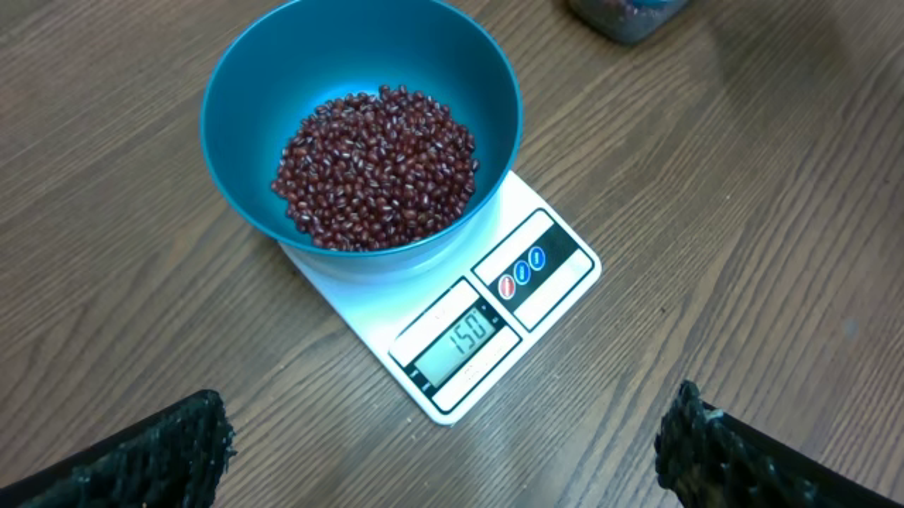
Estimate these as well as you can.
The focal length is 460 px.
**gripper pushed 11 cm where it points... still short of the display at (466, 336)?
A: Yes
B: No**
A

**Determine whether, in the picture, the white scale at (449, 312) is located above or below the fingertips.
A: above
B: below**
A

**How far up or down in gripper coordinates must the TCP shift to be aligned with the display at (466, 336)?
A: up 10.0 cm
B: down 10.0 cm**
B

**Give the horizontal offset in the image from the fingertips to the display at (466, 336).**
right 0.8 cm

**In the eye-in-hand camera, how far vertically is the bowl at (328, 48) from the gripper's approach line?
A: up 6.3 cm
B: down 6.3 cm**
A

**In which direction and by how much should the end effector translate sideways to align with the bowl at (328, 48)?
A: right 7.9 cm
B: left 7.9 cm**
B

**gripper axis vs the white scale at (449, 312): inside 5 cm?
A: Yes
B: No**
B

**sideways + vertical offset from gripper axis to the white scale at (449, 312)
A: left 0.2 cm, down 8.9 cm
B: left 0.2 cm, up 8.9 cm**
A

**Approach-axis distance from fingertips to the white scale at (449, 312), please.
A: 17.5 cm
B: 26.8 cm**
A

